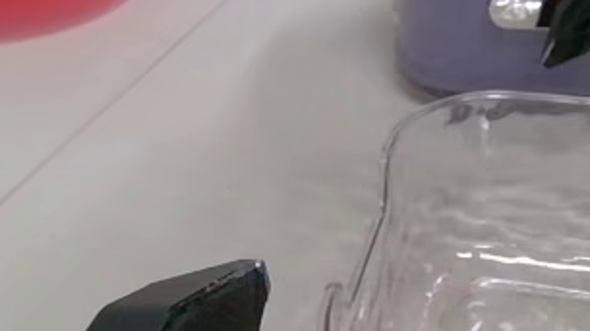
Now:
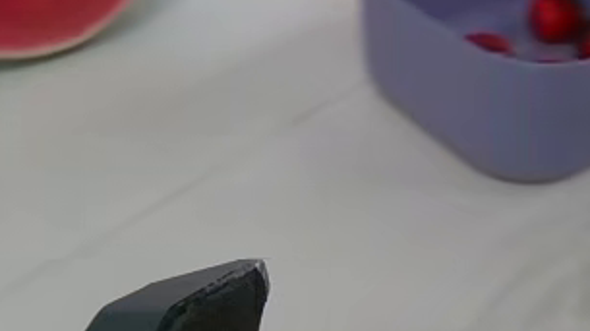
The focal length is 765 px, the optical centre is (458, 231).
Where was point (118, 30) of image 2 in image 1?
out of view
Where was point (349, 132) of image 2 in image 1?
out of view
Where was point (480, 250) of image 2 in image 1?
out of view
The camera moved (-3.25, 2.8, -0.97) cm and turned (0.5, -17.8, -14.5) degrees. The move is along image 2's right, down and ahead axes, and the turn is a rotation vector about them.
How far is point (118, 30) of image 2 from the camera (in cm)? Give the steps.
In image 1: out of view, so can't triangulate
Depth ≈ 42.5 cm
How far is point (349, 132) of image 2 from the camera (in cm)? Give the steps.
In image 1: out of view, so can't triangulate
Depth ≈ 35.1 cm
